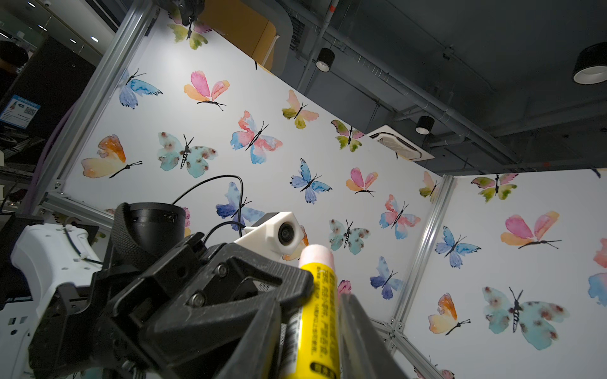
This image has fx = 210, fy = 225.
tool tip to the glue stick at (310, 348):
0.7 in
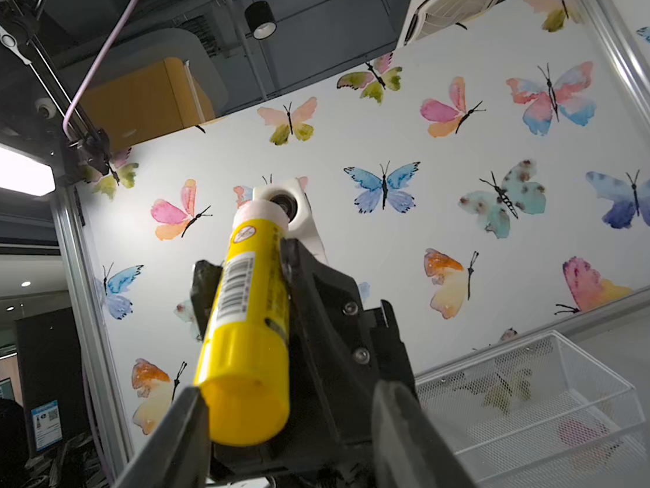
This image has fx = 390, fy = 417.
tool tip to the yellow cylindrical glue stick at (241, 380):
0.5 in
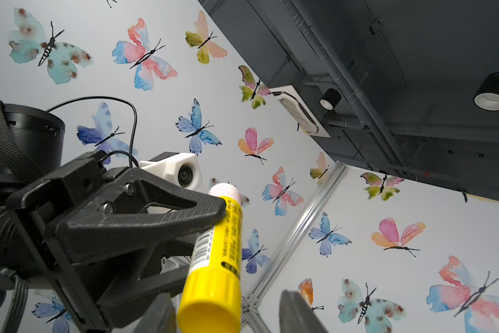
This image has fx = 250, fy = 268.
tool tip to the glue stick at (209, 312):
0.4 in
